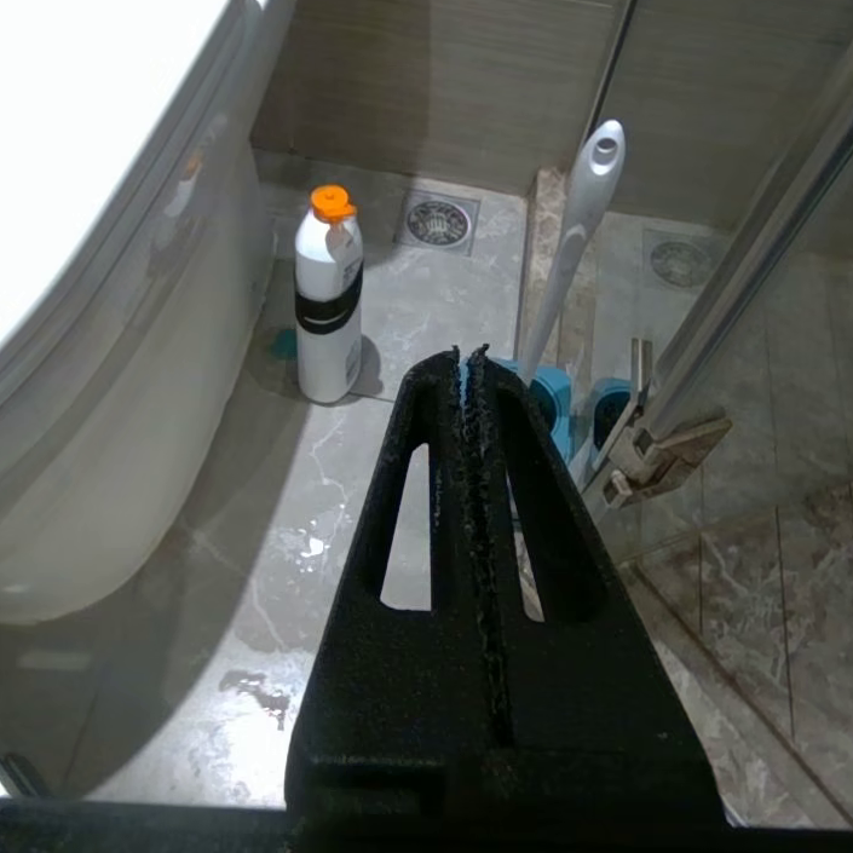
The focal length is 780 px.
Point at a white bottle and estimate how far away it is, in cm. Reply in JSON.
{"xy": [330, 264], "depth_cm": 61.3}
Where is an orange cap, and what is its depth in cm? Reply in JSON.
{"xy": [330, 201], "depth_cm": 58.6}
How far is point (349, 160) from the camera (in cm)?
95.5
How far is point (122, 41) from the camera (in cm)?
42.0
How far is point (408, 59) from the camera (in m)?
0.836
